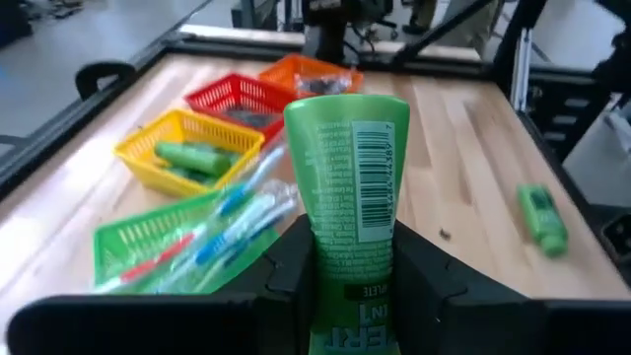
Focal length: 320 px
**Question:** teleop here, will the green mini bottle seen at 544,222 fit between the pads at 20 mm open?
**Answer:** No.

**Question:** Which one is deeper in the image, the green mini bottle seen at 544,222 or the bright green tube seen at 347,128? Use a full sentence.
**Answer:** Between the bright green tube seen at 347,128 and the green mini bottle seen at 544,222, the object deeper in the scene is the green mini bottle.

**Question:** How far does the green mini bottle seen at 544,222 extend at its longest? (in mm) No need to be exact. Use a full sentence.
**Answer:** In real life, the green mini bottle seen at 544,222 is about 99 mm long.

